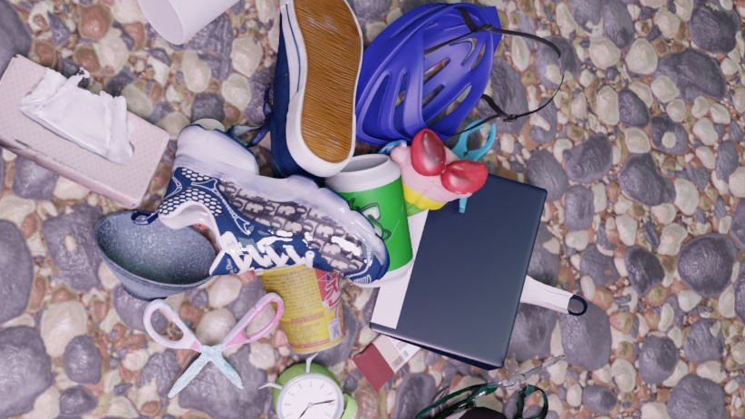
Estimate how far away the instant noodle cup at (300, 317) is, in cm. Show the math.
Edge pixels: (301, 266), (301, 355)
Actual span ≈ 10.4 cm
Apparent span = 355 − 266 = 89 px
Focal length ≈ 830 px
Distance from the camera = focal length × actual span ÷ apparent span = 830 × 10.4 ÷ 89 = 97.0 cm
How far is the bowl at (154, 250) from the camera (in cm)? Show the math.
Edge pixels: (95, 244), (211, 275)
Actual span ≈ 12.9 cm
Apparent span = √((211 − 95)² + (275 − 244)²) = 120 px
Distance from the camera = focal length × actual span ÷ apparent span = 830 × 12.9 ÷ 120 = 89.2 cm
